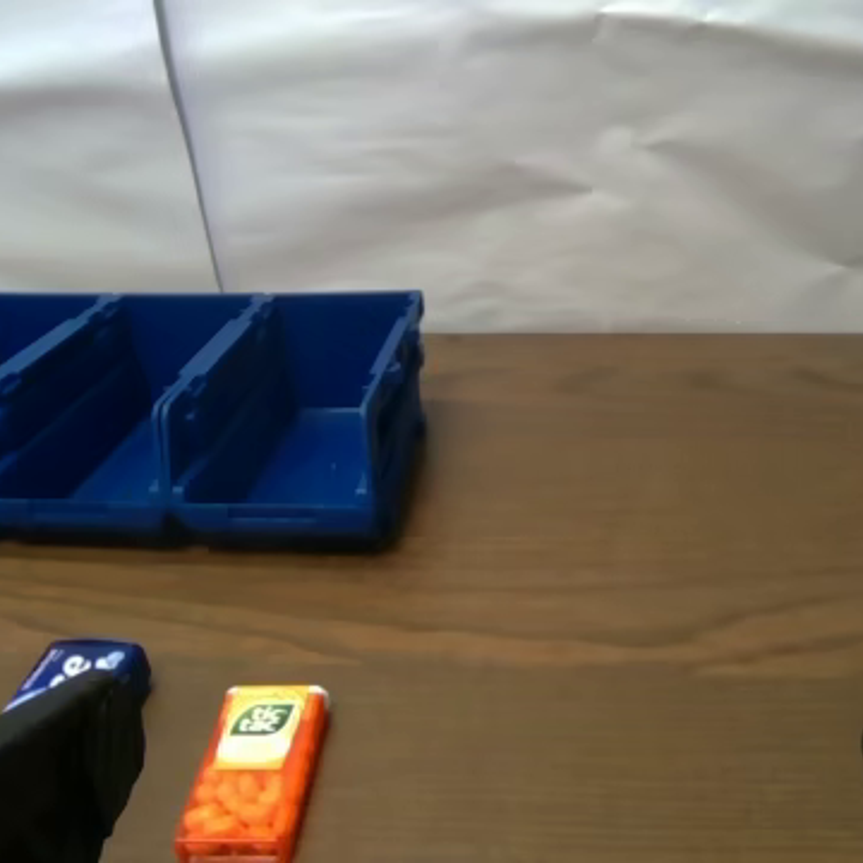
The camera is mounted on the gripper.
**Is the blue tray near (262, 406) or the orange box near (240, 823) nearer my end effector?
[1] the orange box
[2] the blue tray**
[1]

**Does the end effector have to travel left to line up with the blue box near (97, 648)?
[1] No
[2] Yes**
[2]

**how much further forward from the jaw tips to the blue box near (97, 648)
[1] 6.0 inches
[2] 10.3 inches
[3] 17.8 inches**
[1]

